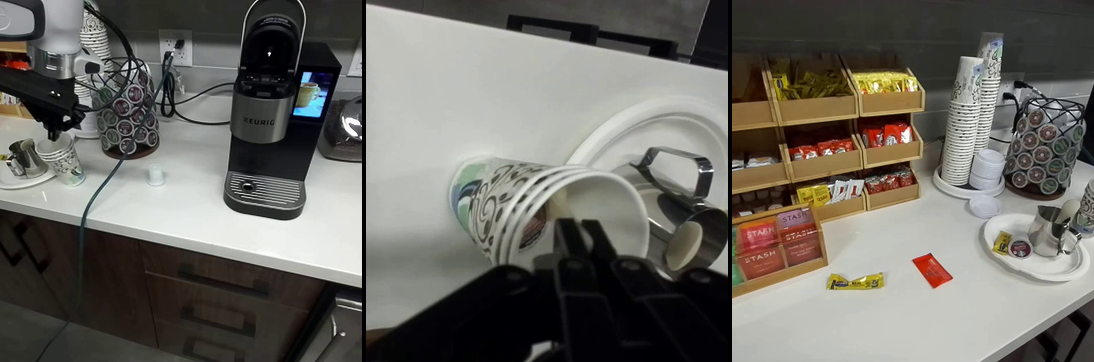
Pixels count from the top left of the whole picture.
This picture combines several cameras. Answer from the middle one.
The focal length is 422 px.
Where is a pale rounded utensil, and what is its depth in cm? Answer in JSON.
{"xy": [685, 244], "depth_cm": 28.9}
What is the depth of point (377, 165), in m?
0.300
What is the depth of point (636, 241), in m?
0.235
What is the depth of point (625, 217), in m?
0.238
